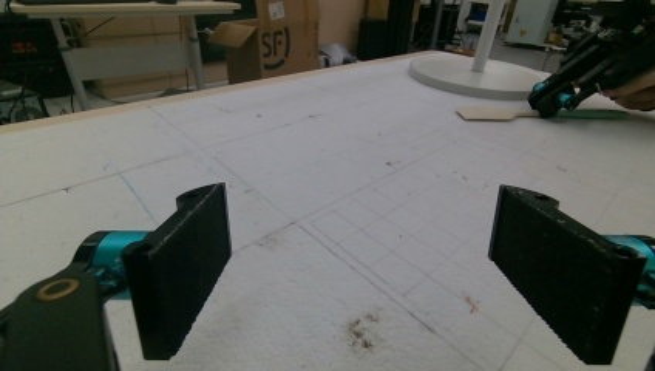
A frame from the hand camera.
[INFO] shallower of pixel <563, 17> and the spatula seen at <495, 113>: the spatula seen at <495, 113>
[INFO] further back: pixel <19, 113> or pixel <632, 125>: pixel <19, 113>
[INFO] range pixel <369, 197> to pixel <495, 319>: 10.6 centimeters
[INFO] camera-to-pixel <44, 235> distance: 18.3 centimeters
